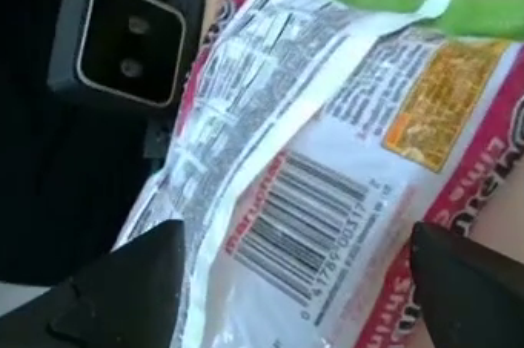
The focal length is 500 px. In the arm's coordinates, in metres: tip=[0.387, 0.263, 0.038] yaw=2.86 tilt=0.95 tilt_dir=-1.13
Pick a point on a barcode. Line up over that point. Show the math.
Barcode: at (288, 244)
Spot straight below the gripper: (312, 242)
Error right in the picture ≈ -0.006 m
Error up in the picture ≈ -0.001 m
Picture right, in the arm's axes = (cos(yaw), sin(yaw)) = (cos(2.86), sin(2.86)) = (-0.961, 0.278)
Picture up, in the arm's axes = (-sin(yaw), cos(yaw)) = (-0.278, -0.961)
Move = error right × picture right + error up × picture up = -0.006 × (-0.961, 0.278) + (-0.001) × (-0.278, -0.961) = (0.006, -0.001) m
New position = tip + move = (0.387, 0.263) + (0.006, -0.001) = (0.393, 0.262) m
Distance to move = √(0.006² + (-0.001)²) = 0.006 m
Lined up before the move (within 0.02 m)? 0.006 < 0.02, so yes
